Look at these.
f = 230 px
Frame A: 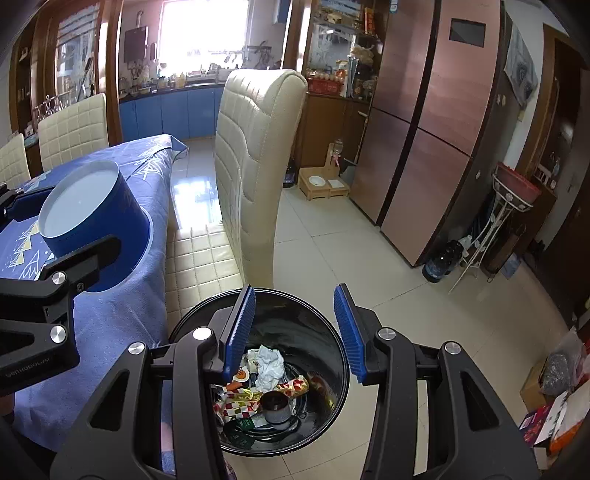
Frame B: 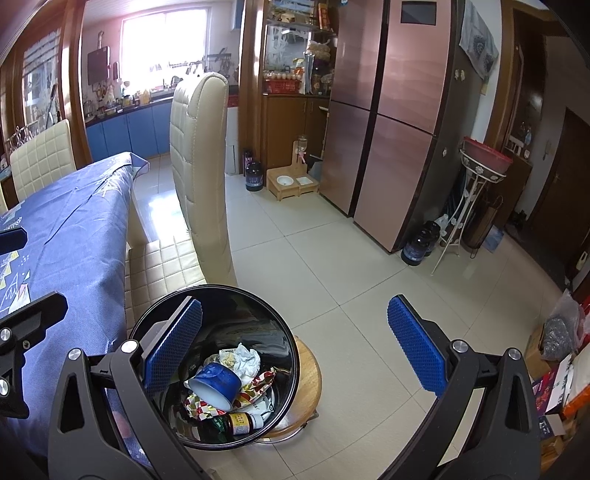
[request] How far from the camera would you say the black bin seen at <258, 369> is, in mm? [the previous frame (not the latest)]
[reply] 386
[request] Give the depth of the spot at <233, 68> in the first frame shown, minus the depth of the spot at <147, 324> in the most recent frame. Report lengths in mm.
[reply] 2402
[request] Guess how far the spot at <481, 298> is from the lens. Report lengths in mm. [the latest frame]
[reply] 1106
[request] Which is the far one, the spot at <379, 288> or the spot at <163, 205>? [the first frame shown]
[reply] spot at <379, 288>
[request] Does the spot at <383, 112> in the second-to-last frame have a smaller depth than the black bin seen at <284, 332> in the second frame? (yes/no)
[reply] No
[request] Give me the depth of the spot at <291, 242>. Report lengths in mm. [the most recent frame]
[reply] 1426
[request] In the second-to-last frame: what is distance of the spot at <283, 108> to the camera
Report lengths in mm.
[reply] 247
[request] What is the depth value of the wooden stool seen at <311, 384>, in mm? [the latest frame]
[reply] 421
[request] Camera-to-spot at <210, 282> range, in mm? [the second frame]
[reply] 453
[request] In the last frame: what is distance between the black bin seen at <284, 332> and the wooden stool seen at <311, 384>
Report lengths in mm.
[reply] 265
